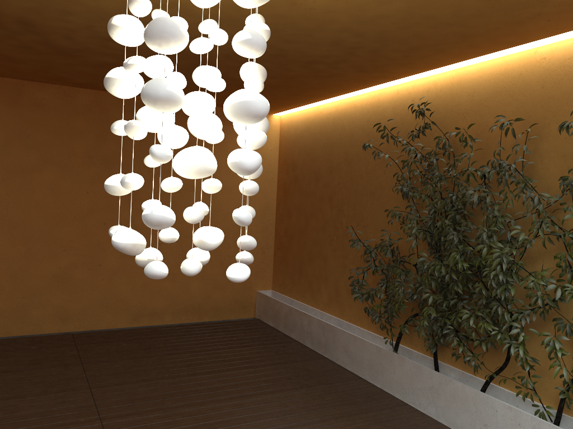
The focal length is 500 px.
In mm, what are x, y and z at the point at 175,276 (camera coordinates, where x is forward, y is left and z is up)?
(6717, 1504, -837)

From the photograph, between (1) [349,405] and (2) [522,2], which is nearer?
(2) [522,2]

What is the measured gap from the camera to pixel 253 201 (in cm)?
720

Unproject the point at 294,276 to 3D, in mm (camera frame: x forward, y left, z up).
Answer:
(6829, -104, -851)

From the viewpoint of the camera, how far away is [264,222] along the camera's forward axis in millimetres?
7304

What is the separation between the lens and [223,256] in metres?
7.02

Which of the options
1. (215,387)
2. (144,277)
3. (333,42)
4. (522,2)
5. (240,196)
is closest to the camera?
(522,2)

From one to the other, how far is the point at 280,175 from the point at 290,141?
538mm

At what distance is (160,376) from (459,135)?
140 inches

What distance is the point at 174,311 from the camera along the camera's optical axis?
6.74 m

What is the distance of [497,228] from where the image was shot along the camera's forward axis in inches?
137

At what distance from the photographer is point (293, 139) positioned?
274 inches

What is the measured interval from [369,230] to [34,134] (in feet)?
13.3

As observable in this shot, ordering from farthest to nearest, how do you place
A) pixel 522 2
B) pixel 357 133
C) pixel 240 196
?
pixel 240 196 → pixel 357 133 → pixel 522 2

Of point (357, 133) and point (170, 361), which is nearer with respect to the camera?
point (170, 361)

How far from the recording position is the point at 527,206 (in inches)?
146

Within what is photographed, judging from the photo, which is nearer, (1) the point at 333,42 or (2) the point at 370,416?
(1) the point at 333,42

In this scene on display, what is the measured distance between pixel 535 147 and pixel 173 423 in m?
3.43

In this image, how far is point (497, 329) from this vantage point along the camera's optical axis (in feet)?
11.4

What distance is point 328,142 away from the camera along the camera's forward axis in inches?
242

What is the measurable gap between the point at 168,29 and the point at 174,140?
439mm

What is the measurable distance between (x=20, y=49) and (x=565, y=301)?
15.9ft

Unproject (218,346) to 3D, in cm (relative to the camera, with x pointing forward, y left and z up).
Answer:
(580, 79, -155)
